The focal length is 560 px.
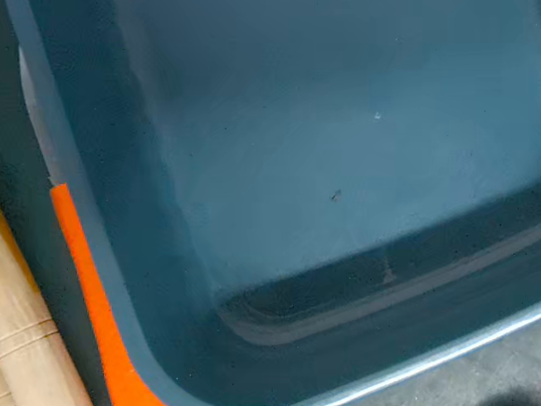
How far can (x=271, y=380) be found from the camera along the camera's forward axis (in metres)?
0.264

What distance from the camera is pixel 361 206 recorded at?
29.9cm

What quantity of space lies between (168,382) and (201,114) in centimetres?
12.7

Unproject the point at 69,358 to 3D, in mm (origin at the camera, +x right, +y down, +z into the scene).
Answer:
(-84, 67, 308)

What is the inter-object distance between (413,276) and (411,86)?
0.096 meters

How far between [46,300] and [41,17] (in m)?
0.131

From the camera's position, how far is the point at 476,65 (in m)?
0.292

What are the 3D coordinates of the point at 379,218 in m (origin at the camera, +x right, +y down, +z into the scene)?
(0.059, 0.008, 0.298)

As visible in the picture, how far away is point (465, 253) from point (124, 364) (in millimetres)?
171

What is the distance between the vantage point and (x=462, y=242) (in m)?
0.291

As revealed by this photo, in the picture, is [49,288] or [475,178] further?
[49,288]

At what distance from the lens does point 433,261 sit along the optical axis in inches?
11.52

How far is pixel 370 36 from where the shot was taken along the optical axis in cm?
30.1

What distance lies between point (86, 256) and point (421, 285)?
16.1cm

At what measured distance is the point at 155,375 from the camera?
0.239 meters

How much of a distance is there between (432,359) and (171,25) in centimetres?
20.1

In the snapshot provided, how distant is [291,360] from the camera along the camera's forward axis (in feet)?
0.928

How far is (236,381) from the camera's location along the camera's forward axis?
0.261 m

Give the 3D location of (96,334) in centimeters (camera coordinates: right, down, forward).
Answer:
(-7.4, 5.7, 31.0)
